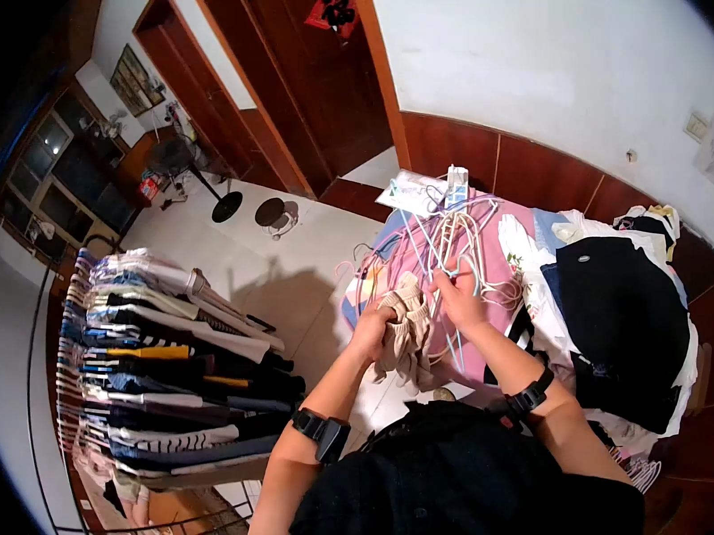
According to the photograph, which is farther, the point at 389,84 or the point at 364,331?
the point at 389,84

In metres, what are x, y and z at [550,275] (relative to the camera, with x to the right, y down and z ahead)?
(0.490, 0.012, 0.574)

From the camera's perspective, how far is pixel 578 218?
65.1 cm

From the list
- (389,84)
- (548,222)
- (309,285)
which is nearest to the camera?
(548,222)

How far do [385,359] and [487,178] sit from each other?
2.953 ft

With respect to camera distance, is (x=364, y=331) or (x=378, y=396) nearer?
(x=364, y=331)

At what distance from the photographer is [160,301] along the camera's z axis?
2.287 feet

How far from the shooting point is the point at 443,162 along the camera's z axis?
1.083 metres

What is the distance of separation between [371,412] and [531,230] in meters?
1.150

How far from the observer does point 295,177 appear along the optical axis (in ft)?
6.467

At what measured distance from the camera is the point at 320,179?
7.082 ft

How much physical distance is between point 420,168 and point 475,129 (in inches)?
14.80

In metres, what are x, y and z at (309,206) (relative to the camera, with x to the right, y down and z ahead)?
(-0.387, -0.494, 2.178)

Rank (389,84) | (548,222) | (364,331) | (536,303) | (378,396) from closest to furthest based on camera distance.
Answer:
1. (364,331)
2. (536,303)
3. (548,222)
4. (389,84)
5. (378,396)

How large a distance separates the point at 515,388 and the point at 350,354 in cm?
26.3

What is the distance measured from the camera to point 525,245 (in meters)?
0.715

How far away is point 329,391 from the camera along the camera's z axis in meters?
0.388

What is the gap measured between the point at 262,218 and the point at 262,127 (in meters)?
0.754

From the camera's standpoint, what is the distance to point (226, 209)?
8.479ft

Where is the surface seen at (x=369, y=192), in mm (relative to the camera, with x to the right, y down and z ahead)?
(95, -634, 2246)

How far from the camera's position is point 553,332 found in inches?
19.32

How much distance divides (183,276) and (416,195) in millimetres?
860

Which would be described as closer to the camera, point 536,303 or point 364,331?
point 364,331
